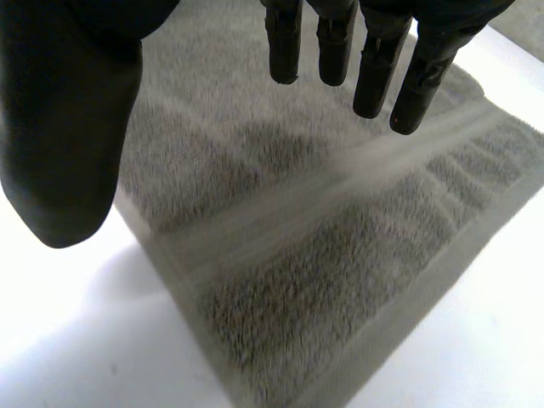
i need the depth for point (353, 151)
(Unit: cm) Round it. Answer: roughly 33 centimetres
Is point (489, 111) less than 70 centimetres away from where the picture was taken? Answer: yes
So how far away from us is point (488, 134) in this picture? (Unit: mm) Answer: roughly 400 millimetres
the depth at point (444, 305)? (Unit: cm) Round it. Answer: roughly 26 centimetres
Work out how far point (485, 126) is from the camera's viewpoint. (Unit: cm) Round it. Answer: roughly 41 centimetres
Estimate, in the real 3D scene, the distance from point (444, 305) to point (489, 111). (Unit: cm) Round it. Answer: roughly 30 centimetres
